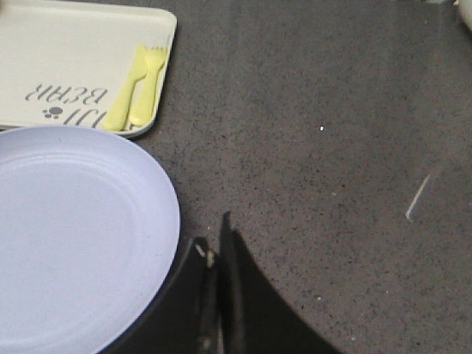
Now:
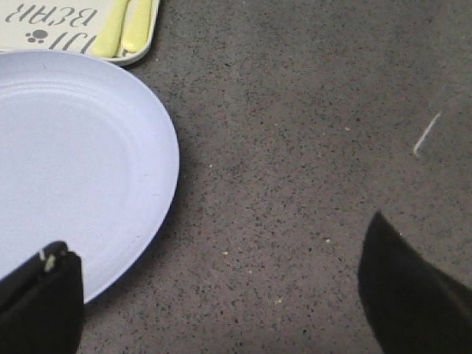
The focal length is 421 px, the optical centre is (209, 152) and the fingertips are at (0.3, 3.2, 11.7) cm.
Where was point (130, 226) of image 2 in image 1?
[134, 285]
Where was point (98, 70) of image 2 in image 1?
[107, 142]
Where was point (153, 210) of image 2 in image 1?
[155, 270]
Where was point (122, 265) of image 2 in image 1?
[126, 321]
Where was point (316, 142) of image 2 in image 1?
[305, 205]
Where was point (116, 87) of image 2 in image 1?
[123, 157]
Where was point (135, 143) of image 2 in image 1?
[139, 207]
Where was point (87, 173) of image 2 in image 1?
[95, 235]
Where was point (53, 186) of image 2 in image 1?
[64, 247]
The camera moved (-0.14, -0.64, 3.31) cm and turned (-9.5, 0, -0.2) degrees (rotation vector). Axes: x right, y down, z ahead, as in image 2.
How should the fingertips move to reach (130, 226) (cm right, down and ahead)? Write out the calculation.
Same point in image 1: (134, 285)
Lens distortion: small, but the point shifts too little to triangulate reliably
Depth: about 28.5 cm
Right of the camera = (x - centre x) * depth / focal length = (130 - 209) * 28.5 / 421 = -5.3 cm
Down from the camera = (y - centre y) * depth / focal length = (226 - 152) * 28.5 / 421 = 5.0 cm
Offset = (right, down, depth) - fingertips = (-5.3, 5.0, 28.5) - (0.3, 3.2, 11.7) = (-5.6, 1.8, 16.8) cm
Would closing now pinch that exact spot? no
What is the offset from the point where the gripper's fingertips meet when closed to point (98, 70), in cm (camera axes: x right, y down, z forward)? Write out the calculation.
Same point in image 1: (107, 142)
Lens distortion: small
Without the rotation = (107, 142) rotated by (9.5, 0, 0.2) degrees = (105, 71)
Parallax in x = 105 - 98 = 7 px, too small to triangulate
Depth: about 34.5 cm
Right of the camera = (x - centre x) * depth / focal length = (98 - 209) * 34.5 / 421 = -9.1 cm
Down from the camera = (y - centre y) * depth / focal length = (70 - 152) * 34.5 / 421 = -6.7 cm
Offset = (right, down, depth) - fingertips = (-9.1, -6.7, 34.5) - (0.3, 3.2, 11.7) = (-9.4, -9.9, 22.8) cm
Would closing now pinch that exact spot? no
